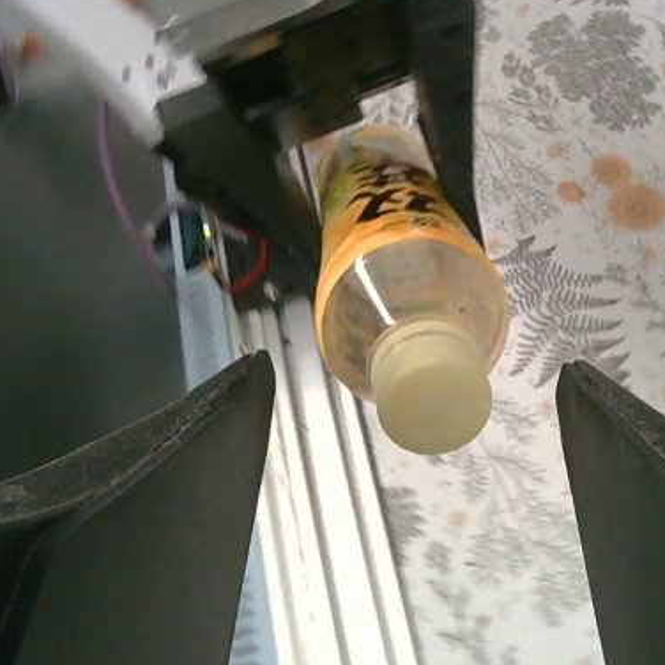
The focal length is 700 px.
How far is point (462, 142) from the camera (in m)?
0.255
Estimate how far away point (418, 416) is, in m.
0.175
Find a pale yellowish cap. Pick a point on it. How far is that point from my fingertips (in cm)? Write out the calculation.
Where the fingertips would meet: pixel (414, 373), depth ~ 14.9 cm
Pale yellowish cap: pixel (430, 388), depth ~ 17.3 cm
Ahead = object depth - fingertip depth = 17.3 - 14.9 = 2.4 cm
Right of the fingertips ~ 0.4 cm
Down from the fingertips ~ 0.7 cm
Distance = sqrt(ahead**2 + right**2 + down**2) = sqrt(2.4**2 + 0.4**2 + 0.7**2) = 2.5 cm
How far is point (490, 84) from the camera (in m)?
0.645
